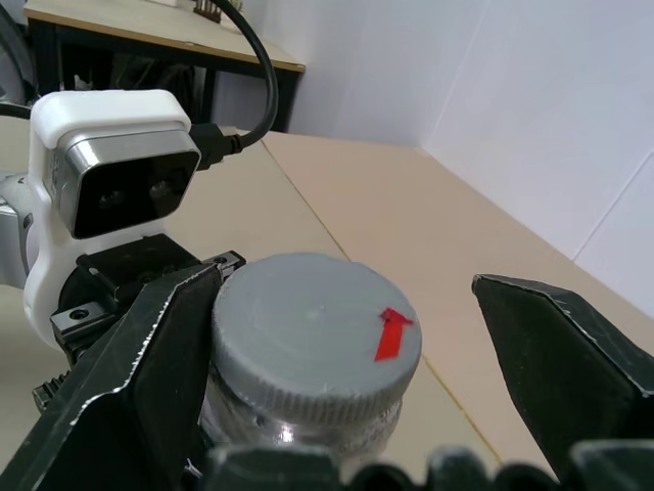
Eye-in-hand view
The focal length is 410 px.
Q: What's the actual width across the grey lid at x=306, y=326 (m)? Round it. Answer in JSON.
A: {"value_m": 0.04}
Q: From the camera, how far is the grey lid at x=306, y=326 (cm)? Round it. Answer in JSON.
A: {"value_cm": 8}
